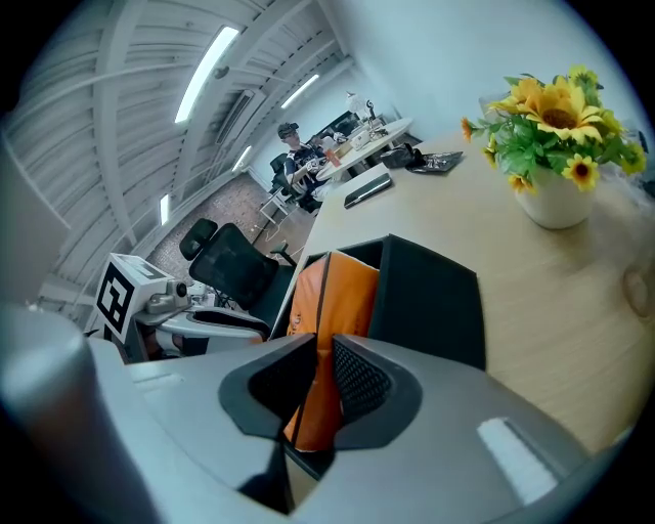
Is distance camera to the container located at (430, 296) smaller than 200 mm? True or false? True
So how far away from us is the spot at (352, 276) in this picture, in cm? 12.7
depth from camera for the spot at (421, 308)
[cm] 11.0
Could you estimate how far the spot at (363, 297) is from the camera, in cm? 12.6
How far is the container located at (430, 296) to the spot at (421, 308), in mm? 17
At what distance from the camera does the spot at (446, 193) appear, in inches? 9.8
